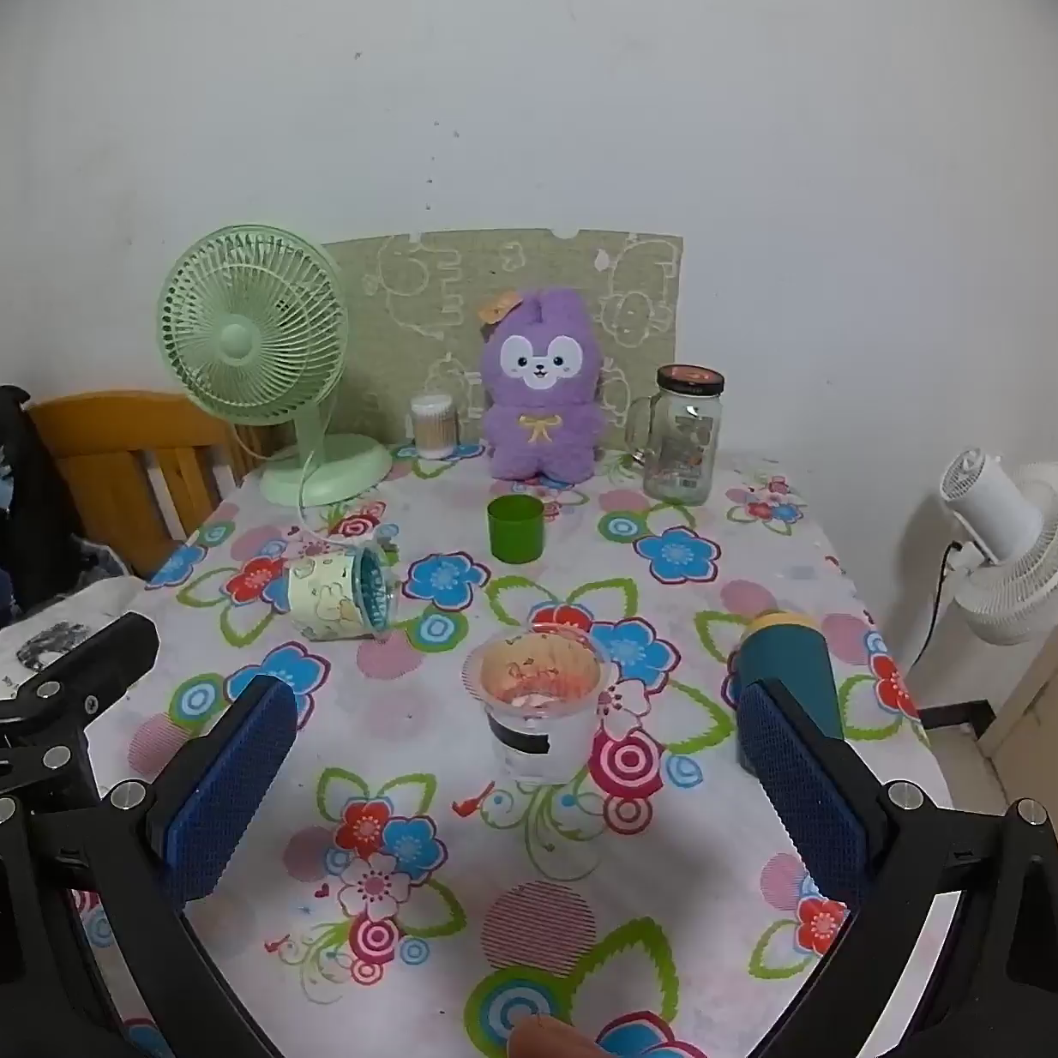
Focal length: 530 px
From the camera's view, the space between the green cup and the green fan lies on which side of the green cup, left or right?
Answer: Left.
If you reflected this image in a mirror held along its bottom edge, would the reflection show the green cup to the left or right of the green fan?
Answer: Right.
